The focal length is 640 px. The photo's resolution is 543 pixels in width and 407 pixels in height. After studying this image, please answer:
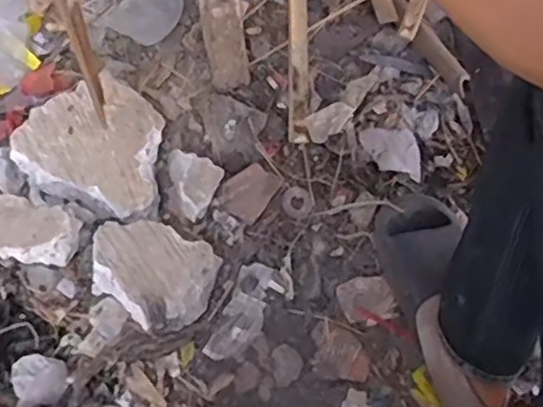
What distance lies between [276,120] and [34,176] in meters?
0.350

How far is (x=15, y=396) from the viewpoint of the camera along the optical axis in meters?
0.823

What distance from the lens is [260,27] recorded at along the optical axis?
1.002m

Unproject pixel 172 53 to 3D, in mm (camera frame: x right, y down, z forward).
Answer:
(-152, -231, 990)

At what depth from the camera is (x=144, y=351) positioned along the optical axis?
82.4cm

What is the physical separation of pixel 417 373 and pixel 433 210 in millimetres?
210

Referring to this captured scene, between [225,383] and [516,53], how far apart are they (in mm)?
584

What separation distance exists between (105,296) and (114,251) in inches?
3.00

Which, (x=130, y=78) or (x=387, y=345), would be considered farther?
(x=130, y=78)

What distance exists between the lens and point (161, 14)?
0.981 metres

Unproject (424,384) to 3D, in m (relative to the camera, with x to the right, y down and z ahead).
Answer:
(0.194, 0.229, 0.821)

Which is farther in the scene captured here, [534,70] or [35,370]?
[35,370]

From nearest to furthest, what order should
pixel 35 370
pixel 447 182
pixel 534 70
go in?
pixel 534 70
pixel 35 370
pixel 447 182

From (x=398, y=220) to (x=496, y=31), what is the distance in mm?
468

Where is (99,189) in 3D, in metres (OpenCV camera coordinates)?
(-0.235, -0.020, 0.896)

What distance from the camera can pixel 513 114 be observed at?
62.8 centimetres

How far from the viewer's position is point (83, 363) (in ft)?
2.761

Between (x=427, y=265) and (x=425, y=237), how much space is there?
0.130 feet

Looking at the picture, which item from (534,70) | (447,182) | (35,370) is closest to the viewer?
(534,70)

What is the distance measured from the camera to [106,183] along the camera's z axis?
89.6 cm

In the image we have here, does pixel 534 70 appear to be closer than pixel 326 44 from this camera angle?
Yes

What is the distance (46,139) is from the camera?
0.919 meters

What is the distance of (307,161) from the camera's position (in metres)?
0.925
